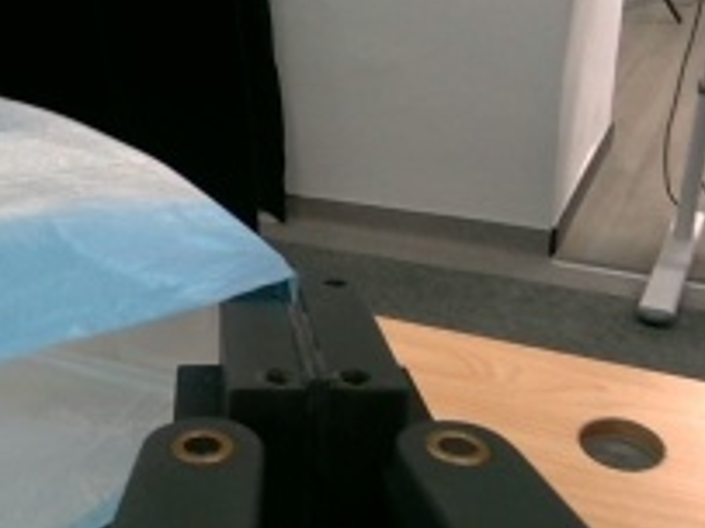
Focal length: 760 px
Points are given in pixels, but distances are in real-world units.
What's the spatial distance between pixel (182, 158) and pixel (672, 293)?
1.094 m
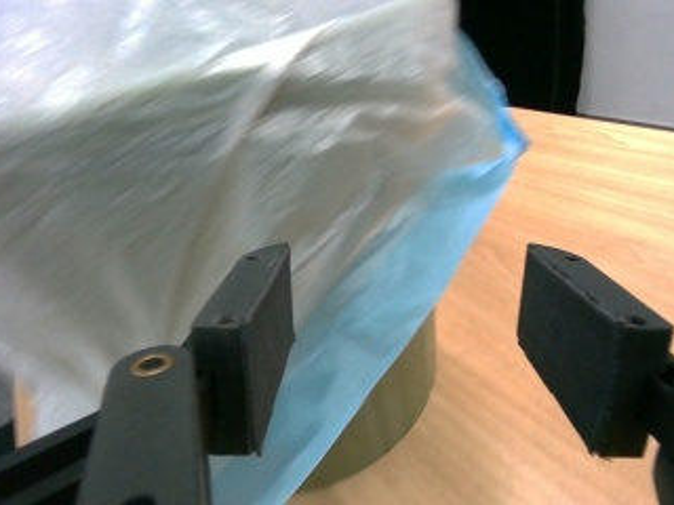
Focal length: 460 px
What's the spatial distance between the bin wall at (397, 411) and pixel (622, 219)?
0.245 m
